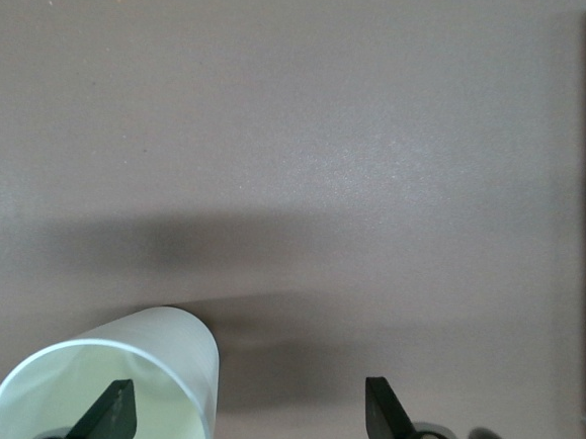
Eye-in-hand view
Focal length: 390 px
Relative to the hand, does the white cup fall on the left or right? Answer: I'm going with left.
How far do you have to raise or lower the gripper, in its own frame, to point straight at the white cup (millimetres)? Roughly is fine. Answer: It's 25 mm up.
